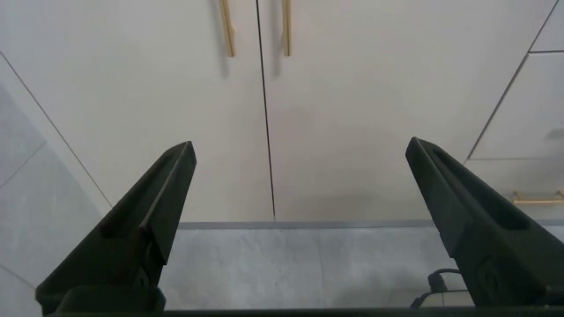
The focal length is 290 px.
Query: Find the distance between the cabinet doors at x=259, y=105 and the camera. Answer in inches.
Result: 19.0
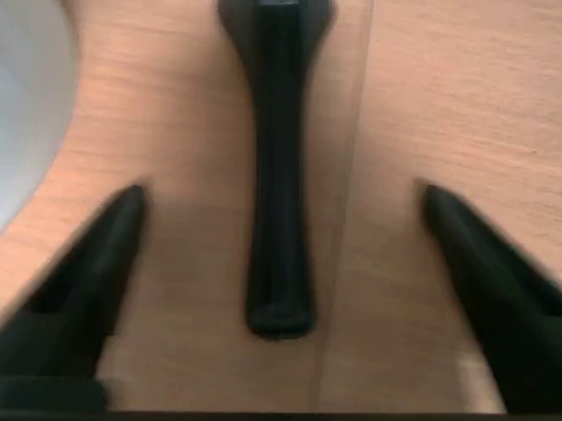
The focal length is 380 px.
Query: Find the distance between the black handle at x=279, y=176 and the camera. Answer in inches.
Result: 5.1
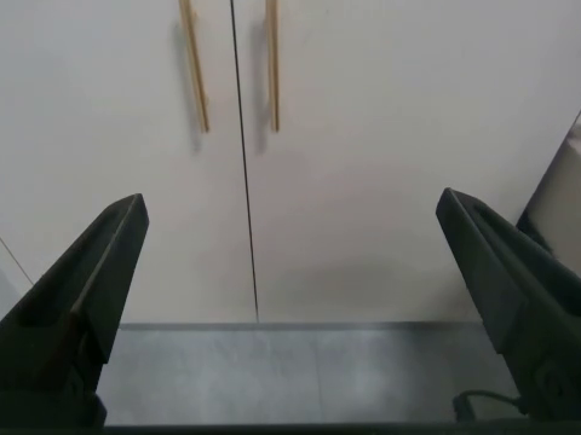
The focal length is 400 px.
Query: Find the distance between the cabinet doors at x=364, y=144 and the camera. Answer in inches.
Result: 19.2
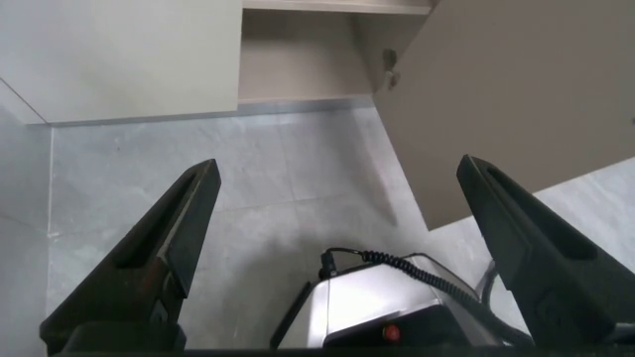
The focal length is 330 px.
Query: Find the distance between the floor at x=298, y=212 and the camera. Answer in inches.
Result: 32.7
